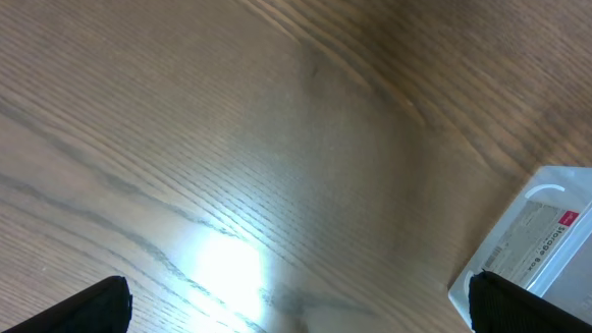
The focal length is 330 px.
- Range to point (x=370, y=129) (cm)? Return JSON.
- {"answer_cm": 30.7}
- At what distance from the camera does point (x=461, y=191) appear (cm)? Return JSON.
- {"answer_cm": 31.4}
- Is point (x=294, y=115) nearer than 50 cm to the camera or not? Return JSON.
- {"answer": true}
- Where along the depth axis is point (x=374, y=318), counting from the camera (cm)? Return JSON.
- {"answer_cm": 32.8}
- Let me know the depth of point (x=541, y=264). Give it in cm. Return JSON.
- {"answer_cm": 23.1}
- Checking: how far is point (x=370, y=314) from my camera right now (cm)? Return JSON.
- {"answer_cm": 32.7}
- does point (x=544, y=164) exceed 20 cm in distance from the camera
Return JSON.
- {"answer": true}
